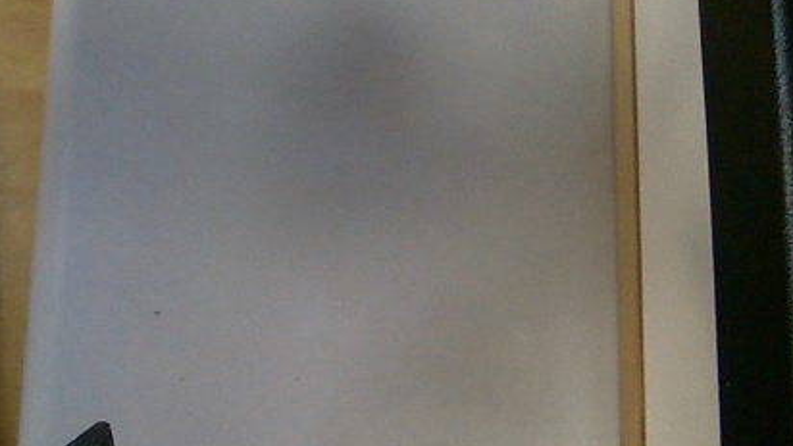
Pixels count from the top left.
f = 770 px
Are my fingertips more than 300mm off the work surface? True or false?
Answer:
False.
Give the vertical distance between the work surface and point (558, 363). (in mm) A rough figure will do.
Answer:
0mm.
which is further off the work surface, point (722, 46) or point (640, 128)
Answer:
Point (722, 46).
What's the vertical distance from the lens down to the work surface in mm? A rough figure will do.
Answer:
239mm.
